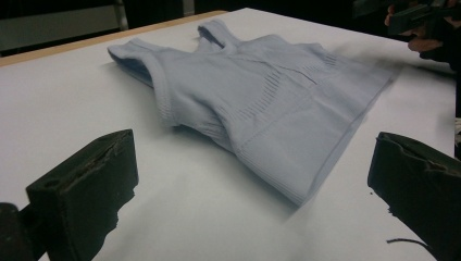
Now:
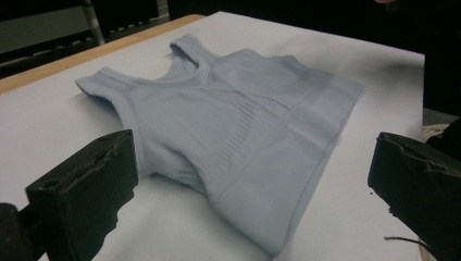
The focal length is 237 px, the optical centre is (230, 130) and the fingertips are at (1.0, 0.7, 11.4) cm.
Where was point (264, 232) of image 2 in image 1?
[288, 181]
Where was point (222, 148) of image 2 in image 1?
[247, 107]
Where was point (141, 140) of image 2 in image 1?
[169, 91]
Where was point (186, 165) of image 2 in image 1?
[211, 117]
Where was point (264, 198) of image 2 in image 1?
[288, 154]
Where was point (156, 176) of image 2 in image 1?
[180, 130]
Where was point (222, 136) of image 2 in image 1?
[247, 98]
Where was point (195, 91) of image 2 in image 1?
[222, 59]
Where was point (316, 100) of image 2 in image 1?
[343, 80]
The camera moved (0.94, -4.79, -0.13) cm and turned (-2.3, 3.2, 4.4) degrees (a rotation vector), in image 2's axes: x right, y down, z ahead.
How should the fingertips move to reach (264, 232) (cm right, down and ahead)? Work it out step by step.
Same point in image 1: (288, 181)
Lens distortion: small
Without the rotation = (288, 181) rotated by (2.3, -3.2, -4.4) degrees = (277, 167)
Shift in y = 167 - 232 = -65 px
Pixels from centre = 167 - 130 = 37 px
Depth = (focal length · move down - pixels from centre · move ahead) / shift = (237 · (-4.79) - 37 · (-0.13)) / (-65) = (-1135.23 - (-4.81)) / (-65) = -1130.42 / (-65) = 17.4 cm
Right of the camera = (x - centre x) · depth / focal length = (264 - 230) · 17.4 / 237 = 2.5 cm
Down from the camera = (y - centre y) · depth / focal length = (232 - 130) · 17.4 / 237 = 7.5 cm
From the fingertips = (right, down, depth) - fingertips = (2.5, 7.5, 17.4) - (1.0, 0.7, 11.4) = (1.5, 6.8, 6.0) cm
Would the fingertips close on that exact spot? no
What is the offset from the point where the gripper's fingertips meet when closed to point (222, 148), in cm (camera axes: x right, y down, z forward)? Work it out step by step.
Same point in image 1: (247, 107)
Lens distortion: small
Without the rotation = (247, 107) rotated by (2.3, -3.2, -4.4) degrees = (232, 97)
Shift in y = 97 - 148 = -51 px
Pixels from centre = 97 - 130 = -33 px
Depth = (focal length · move down - pixels from centre · move ahead) / shift = (237 · (-4.79) - (-33) · (-0.13)) / (-51) = (-1135.23 - 4.29) / (-51) = -1139.52 / (-51) = 22.3 cm
Right of the camera = (x - centre x) · depth / focal length = (222 - 230) · 22.3 / 237 = -0.8 cm
Down from the camera = (y - centre y) · depth / focal length = (148 - 130) · 22.3 / 237 = 1.7 cm
From the fingertips = (right, down, depth) - fingertips = (-0.8, 1.7, 22.3) - (1.0, 0.7, 11.4) = (-1.8, 1.0, 10.9) cm
Would the fingertips close on that exact spot? no
